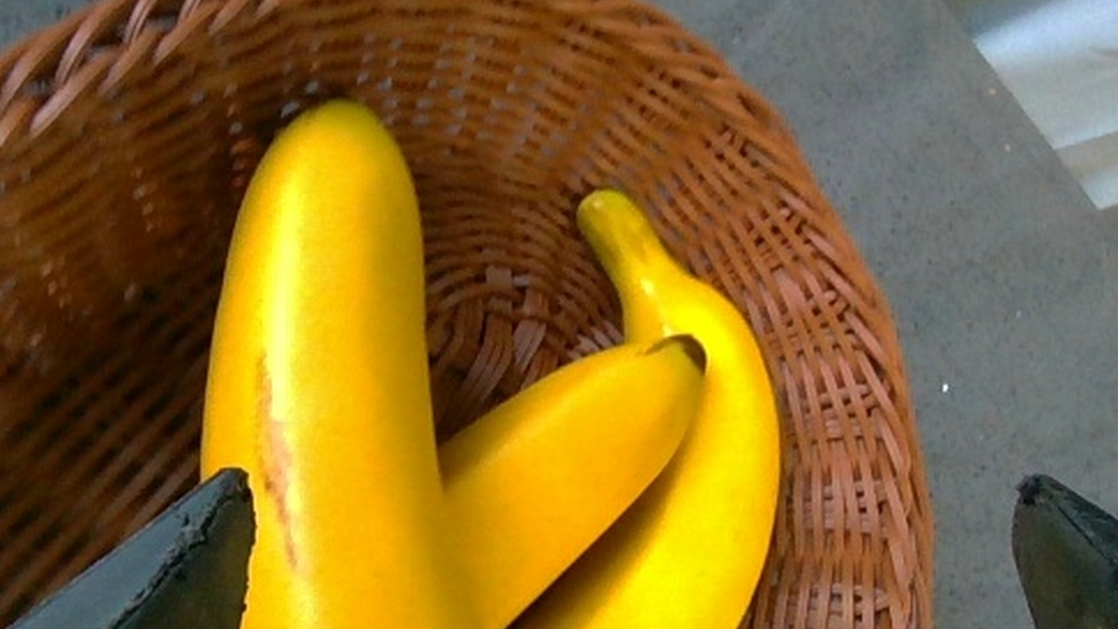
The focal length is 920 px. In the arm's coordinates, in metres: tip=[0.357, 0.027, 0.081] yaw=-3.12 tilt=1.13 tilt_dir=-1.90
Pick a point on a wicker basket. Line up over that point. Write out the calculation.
Wicker basket: at (28, 224)
Spot straight below the gripper: (389, 573)
Offset right in the picture ≈ -0.059 m
Offset up in the picture ≈ 0.053 m
Picture right, in the arm's axes = (cos(yaw), sin(yaw)) = (cos(-3.12), sin(-3.12)) = (-1.000, -0.022)
Picture up, in the arm's axes = (-sin(yaw), cos(yaw)) = (0.022, -1.000)
Move = offset right · picture right + offset up · picture up = -0.059 · (-1.000, -0.022) + 0.053 · (0.022, -1.000) = (0.060, -0.052) m
New position = tip + move = (0.357, 0.027) + (0.060, -0.052) = (0.417, -0.025) m
Length of the move = √(0.060² + (-0.052)²) = 0.079 m
Lined up already (within 0.02 m)? 0.079 ≥ 0.02, so no
